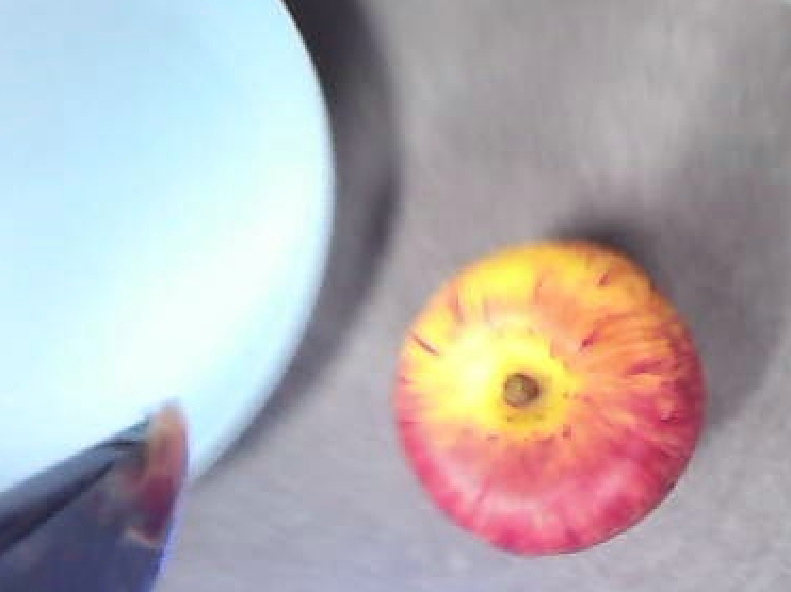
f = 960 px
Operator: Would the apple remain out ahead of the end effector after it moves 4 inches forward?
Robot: No
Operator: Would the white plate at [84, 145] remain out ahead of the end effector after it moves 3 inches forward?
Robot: Yes
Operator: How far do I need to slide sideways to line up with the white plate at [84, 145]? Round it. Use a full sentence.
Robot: The sideways correction needed to align the end effector with the white plate at [84, 145] is 5 inches left.
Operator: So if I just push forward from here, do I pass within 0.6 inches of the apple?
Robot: No
